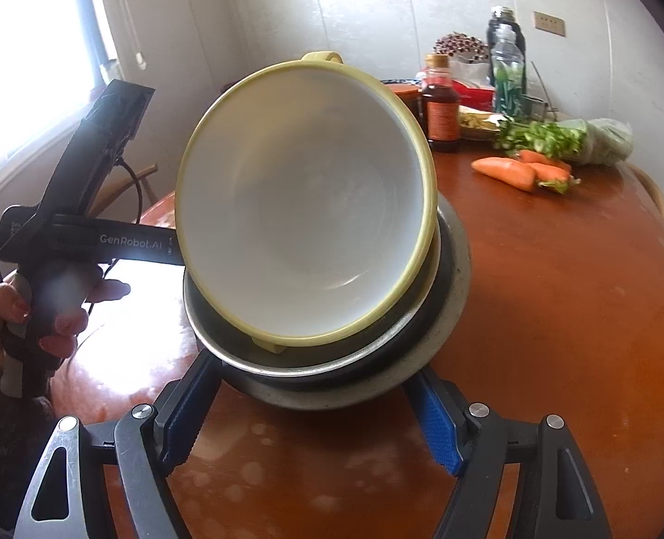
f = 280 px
Prompt: Quick one: the wooden table at (549, 307) nearer the lens than the spot at (245, 260)? True or false?
Response: False

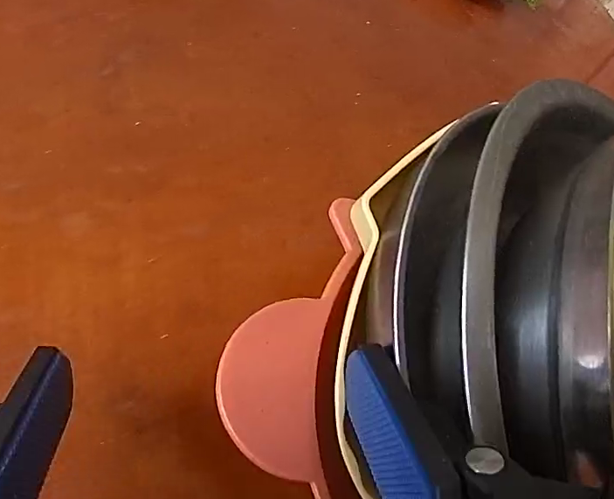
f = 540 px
Prompt: Quick one: the spot at (405, 143) nearer the lens than the spot at (170, 433)? True or false?
Response: False

